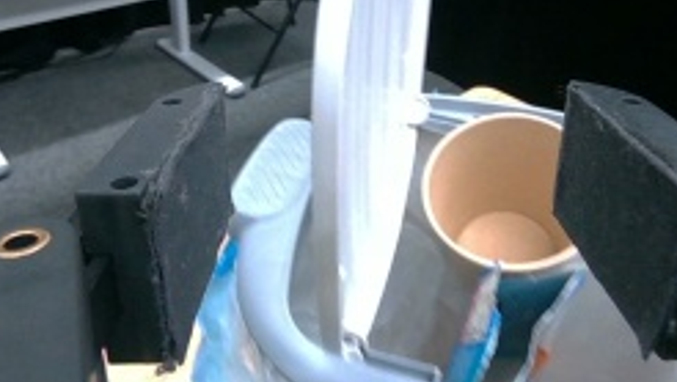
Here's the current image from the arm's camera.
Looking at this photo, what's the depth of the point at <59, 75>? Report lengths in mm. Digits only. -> 2115
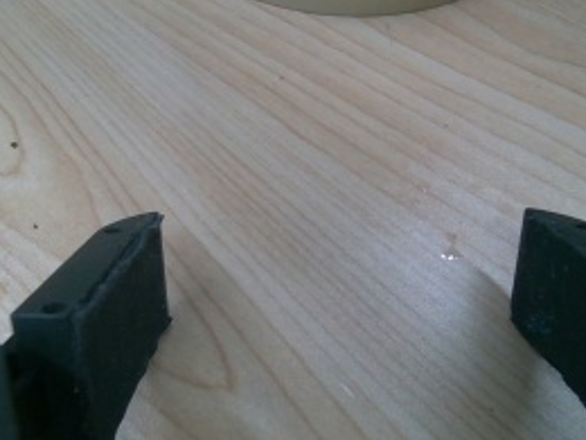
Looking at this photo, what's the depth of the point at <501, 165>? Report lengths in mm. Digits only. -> 120
